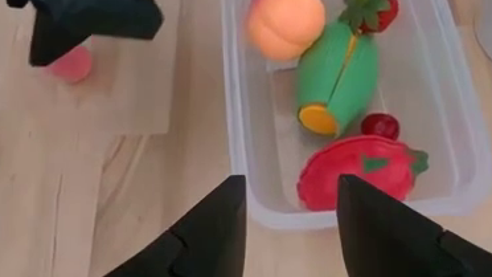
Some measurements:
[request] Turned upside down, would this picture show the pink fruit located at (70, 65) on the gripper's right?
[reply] Yes
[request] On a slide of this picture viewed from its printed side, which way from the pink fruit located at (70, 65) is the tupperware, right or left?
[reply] Right
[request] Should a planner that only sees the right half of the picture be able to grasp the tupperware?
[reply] Yes
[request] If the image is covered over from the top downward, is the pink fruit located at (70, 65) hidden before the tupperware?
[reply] Yes
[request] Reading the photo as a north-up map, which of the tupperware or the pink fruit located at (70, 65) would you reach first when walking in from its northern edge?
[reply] The pink fruit
